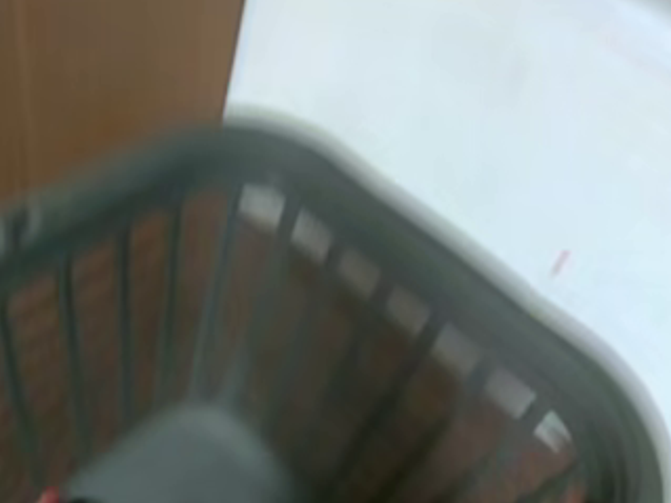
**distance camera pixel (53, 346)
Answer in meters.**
0.364m

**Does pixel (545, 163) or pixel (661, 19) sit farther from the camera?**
pixel (545, 163)

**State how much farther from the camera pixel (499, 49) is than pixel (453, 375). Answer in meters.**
0.119m

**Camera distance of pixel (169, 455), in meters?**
0.506m

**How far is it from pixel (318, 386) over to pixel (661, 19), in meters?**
0.322m

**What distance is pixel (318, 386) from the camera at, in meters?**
0.459m

